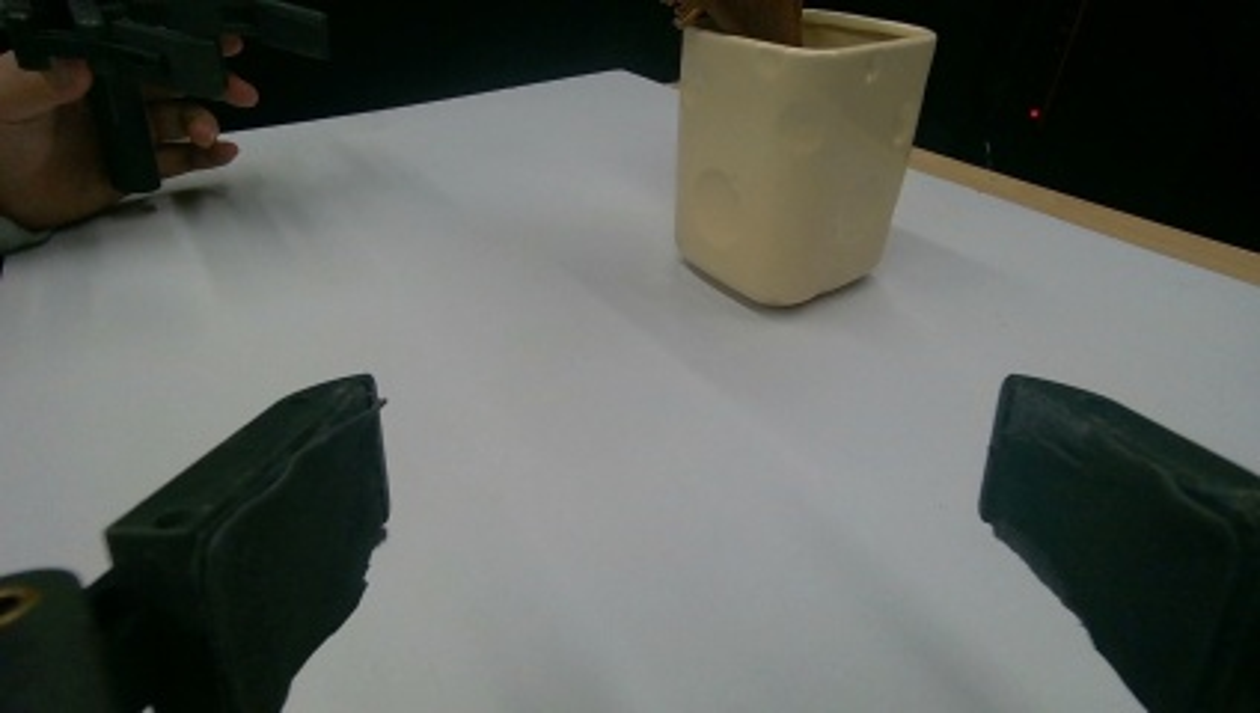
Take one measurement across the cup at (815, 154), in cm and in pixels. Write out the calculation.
Actual size ≈ 9.7 cm
Opposite edges: (679, 154), (907, 154)
Size in the image = 907 - 679 = 228 px
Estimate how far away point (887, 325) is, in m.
0.282
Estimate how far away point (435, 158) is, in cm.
45.4
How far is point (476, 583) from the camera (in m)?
0.179
